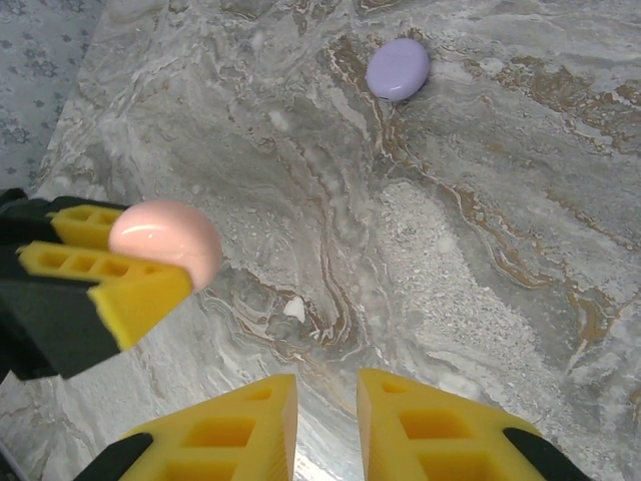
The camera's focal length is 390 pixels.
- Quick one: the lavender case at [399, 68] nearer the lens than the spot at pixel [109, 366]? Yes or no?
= Yes.
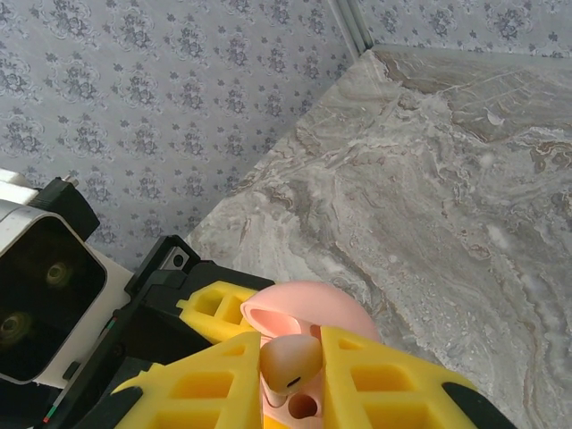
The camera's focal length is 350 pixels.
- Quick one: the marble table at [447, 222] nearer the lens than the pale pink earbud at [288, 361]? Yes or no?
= No.
